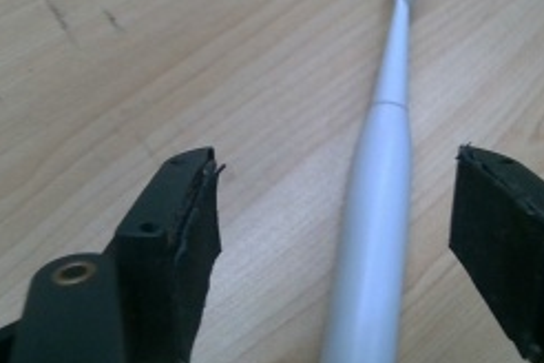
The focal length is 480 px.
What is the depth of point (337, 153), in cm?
20.3
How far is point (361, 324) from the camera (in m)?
0.162
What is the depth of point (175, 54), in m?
0.222
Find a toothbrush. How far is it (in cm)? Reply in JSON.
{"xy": [374, 222], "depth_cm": 17.4}
